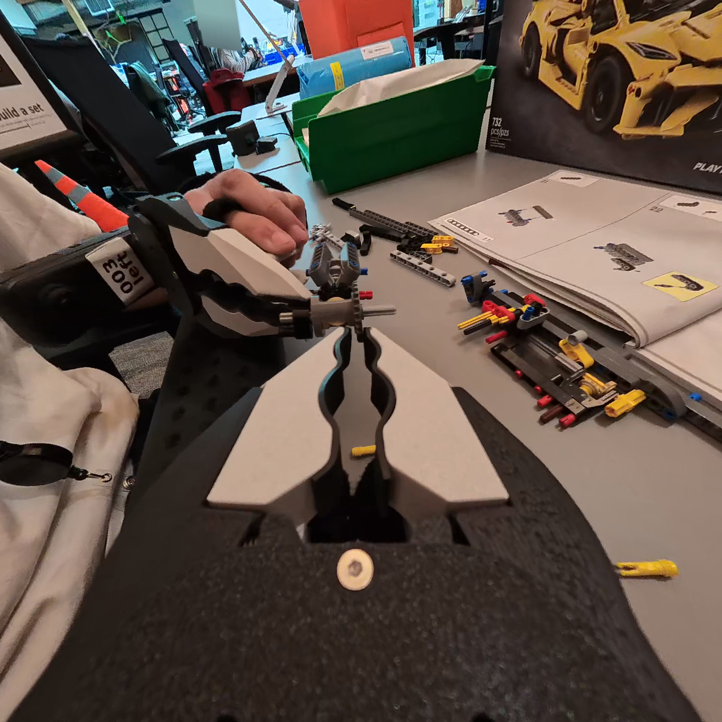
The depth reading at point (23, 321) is 6.7 inches.
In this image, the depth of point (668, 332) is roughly 7.8 inches.
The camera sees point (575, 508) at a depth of 2.5 inches.
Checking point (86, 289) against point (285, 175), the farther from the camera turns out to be point (285, 175).
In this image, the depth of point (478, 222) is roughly 13.8 inches.
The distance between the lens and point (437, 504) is 2.5 inches.
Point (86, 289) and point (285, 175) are 20.9 inches apart.
